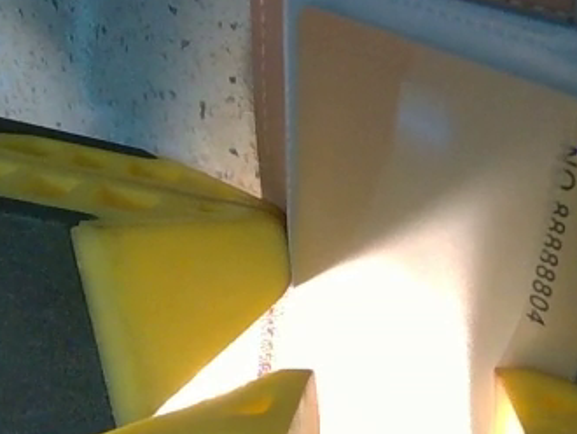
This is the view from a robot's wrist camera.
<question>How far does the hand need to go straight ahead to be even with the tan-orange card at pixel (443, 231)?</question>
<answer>0.4 in.</answer>
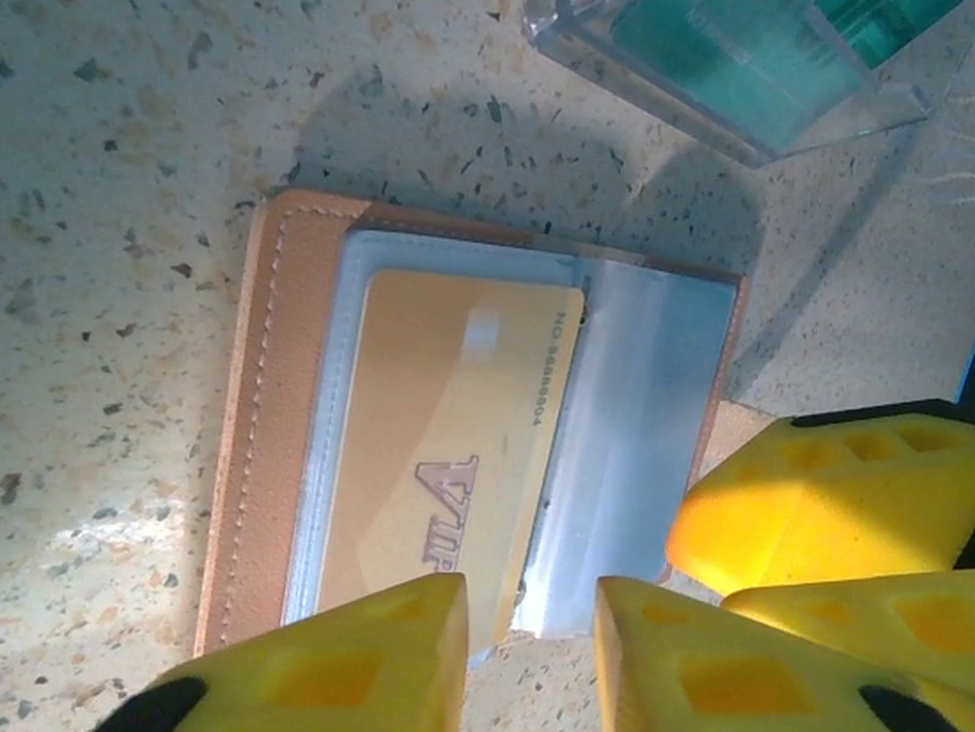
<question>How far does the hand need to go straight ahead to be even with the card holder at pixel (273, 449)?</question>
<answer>0.8 in.</answer>
